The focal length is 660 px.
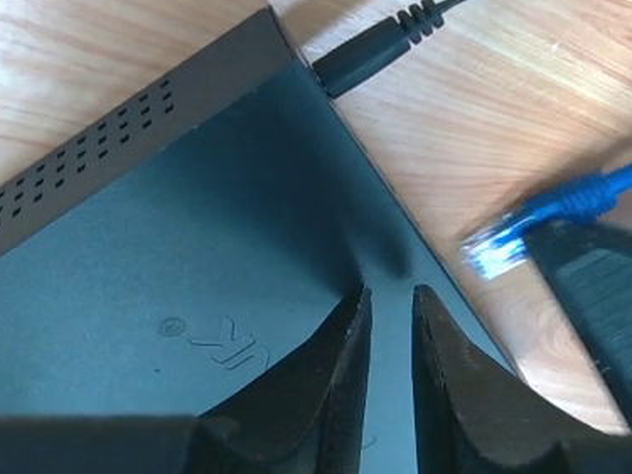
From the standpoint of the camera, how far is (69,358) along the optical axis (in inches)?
5.47

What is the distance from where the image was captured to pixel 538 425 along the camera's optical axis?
7.4cm

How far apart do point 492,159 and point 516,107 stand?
0.61 inches

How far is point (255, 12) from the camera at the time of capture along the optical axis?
0.420 feet

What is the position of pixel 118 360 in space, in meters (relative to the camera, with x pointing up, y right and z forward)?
(-0.025, -0.040, 0.142)

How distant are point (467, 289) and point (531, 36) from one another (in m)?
0.080

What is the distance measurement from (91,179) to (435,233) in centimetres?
9.2

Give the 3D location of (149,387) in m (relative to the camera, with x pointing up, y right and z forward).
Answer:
(-0.033, -0.036, 0.149)

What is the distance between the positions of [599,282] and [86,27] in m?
0.131

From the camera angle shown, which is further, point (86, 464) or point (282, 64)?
point (282, 64)

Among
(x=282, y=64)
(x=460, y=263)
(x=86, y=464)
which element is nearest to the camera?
(x=86, y=464)

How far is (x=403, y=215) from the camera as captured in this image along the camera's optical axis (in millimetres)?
137

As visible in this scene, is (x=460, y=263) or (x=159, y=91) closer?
(x=159, y=91)

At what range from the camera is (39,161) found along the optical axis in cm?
13.7

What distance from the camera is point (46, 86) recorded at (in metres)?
0.129

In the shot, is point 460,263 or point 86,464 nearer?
point 86,464

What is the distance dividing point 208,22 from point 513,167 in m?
0.087

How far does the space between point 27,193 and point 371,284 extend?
0.071 m

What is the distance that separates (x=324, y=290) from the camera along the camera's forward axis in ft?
0.472

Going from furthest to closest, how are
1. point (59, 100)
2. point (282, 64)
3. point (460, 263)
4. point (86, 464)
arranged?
point (460, 263) > point (59, 100) > point (282, 64) > point (86, 464)

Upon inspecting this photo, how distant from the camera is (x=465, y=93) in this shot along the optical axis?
0.152 meters

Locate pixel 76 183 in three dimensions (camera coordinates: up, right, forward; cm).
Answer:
(1.0, -4.3, 12.3)

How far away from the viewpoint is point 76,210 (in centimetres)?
11.8
